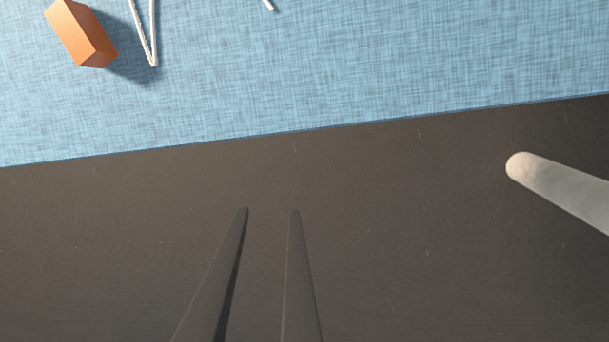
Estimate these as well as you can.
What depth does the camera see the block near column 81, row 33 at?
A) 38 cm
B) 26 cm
B)
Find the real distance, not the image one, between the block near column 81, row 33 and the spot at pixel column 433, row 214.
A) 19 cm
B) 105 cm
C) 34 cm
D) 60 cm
B)
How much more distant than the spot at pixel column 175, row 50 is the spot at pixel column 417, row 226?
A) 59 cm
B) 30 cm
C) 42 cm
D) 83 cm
D)
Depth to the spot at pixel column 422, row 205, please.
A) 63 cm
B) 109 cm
B)
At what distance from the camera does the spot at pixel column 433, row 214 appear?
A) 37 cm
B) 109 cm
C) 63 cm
B)
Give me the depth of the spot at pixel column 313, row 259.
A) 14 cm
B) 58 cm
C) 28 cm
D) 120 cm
D)
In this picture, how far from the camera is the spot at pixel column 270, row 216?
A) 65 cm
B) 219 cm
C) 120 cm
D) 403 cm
C)
